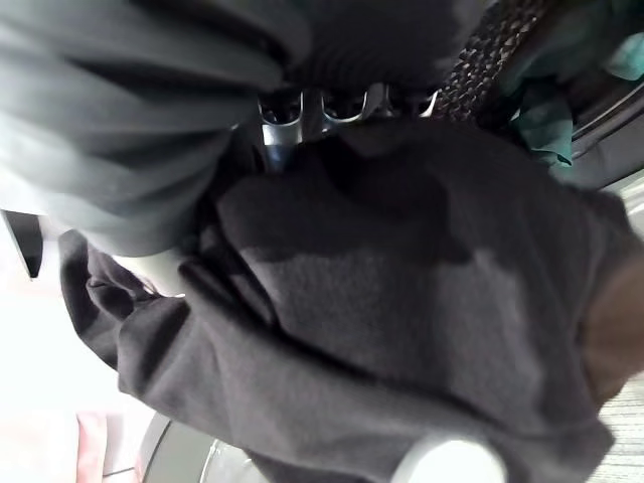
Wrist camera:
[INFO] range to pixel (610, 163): 0.298 m.
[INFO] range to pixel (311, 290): 0.076 m.
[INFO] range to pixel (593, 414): 0.075 m.
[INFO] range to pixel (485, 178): 0.079 m.
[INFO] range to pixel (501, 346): 0.071 m.
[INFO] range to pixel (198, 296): 0.079 m.
